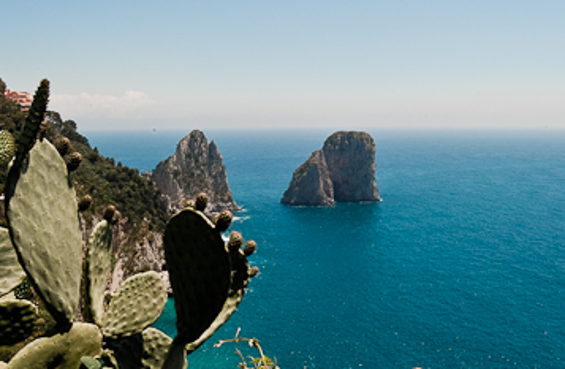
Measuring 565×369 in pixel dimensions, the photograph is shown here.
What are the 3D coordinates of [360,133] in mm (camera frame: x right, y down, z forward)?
(12040, -7532, 76090)

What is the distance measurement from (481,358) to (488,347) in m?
1.50

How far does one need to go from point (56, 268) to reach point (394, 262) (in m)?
46.4

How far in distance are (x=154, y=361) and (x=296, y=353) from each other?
27.4 m

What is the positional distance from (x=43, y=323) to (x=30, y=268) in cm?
68

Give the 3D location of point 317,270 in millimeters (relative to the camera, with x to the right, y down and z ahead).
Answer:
(3257, 7942, 44656)

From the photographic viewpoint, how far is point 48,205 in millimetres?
2296

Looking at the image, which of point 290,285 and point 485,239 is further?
point 485,239

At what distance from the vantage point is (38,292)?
213cm

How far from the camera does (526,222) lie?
61436 millimetres

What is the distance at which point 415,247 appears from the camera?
1997 inches

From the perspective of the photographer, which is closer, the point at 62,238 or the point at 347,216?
the point at 62,238

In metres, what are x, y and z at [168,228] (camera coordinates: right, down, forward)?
(-0.48, 0.20, 2.11)

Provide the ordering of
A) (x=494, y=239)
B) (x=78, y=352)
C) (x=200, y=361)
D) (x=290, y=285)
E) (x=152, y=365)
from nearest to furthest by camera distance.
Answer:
1. (x=78, y=352)
2. (x=152, y=365)
3. (x=200, y=361)
4. (x=290, y=285)
5. (x=494, y=239)

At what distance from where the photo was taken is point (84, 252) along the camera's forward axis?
2.47 metres

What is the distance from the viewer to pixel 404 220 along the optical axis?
6437 cm

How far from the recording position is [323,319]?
33696mm

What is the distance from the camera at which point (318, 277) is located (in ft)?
139

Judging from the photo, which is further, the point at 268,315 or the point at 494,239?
the point at 494,239

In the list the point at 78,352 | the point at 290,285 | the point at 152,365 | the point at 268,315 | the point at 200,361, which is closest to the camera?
the point at 78,352

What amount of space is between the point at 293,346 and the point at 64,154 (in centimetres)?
2905

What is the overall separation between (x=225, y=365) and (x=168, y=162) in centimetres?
3978

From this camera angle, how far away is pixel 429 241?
53.0 meters
